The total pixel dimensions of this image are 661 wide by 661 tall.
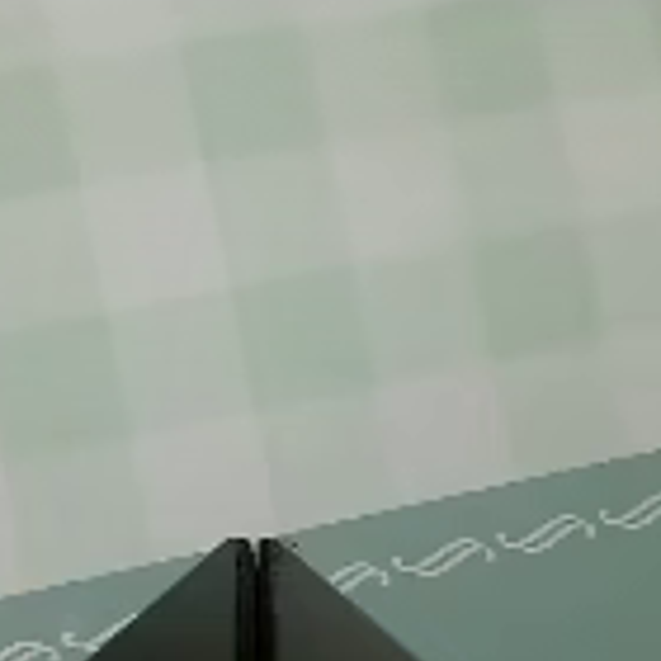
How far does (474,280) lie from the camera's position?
36.4 centimetres

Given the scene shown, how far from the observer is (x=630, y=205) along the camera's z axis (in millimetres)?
376

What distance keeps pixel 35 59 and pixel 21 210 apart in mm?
46

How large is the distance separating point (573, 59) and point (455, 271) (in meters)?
0.079

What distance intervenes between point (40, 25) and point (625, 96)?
0.186 meters

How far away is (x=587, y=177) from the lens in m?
0.374

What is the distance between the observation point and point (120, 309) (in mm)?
342

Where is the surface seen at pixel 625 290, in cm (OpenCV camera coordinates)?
(9.5, -1.3, 37.3)

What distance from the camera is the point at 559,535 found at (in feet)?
1.191

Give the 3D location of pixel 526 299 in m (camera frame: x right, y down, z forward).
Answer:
(0.062, -0.010, 0.367)

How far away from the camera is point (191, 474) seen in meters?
0.343

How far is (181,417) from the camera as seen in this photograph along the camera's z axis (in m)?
0.344

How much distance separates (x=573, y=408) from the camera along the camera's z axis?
14.45 inches

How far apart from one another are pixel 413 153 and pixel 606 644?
0.552 feet

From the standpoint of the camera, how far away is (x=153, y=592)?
13.25 inches

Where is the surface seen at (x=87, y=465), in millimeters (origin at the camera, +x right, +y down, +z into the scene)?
(-73, 40, 337)

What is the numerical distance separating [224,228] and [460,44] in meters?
0.096

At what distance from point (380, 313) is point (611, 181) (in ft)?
0.289
